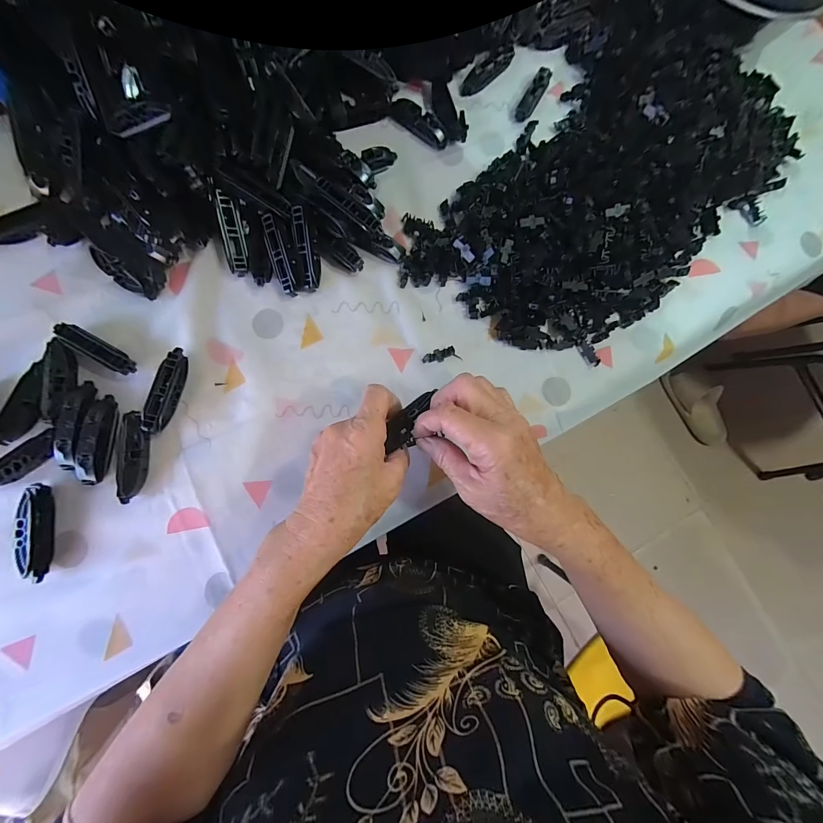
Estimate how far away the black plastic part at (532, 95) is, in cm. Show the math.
Edge pixels: (548, 68), (516, 122)
Real size ≈ 7.5 cm
Size in pixels = sqrt((548 - 516)^2 + (122 - 68)^2) = 63 px
Focal length ≈ 350 px
Distance from the camera = focal length * real size / size in pixels = 350 * 7.5 / 63 = 41.7 cm
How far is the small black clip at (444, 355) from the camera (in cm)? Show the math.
Edge pixels: (422, 361), (458, 355)
Real size ≈ 3.9 cm
Size in pixels = sqrt((458 - 422)^2 + (361 - 355)^2) = 36 px
Distance from the camera = focal length * real size / size in pixels = 350 * 3.9 / 36 = 37.9 cm
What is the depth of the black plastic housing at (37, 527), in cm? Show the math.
Edge pixels: (36, 484), (33, 582)
Real size ≈ 8.7 cm
Size in pixels = sqrt((36 - 33)^2 + (582 - 484)^2) = 98 px
Distance from the camera = focal length * real size / size in pixels = 350 * 8.7 / 98 = 31.1 cm
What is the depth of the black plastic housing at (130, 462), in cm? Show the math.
Edge pixels: (129, 411), (129, 503)
Real size ≈ 8.4 cm
Size in pixels = 503 - 411 = 92 px
Distance from the camera = focal length * real size / size in pixels = 350 * 8.4 / 92 = 32.0 cm
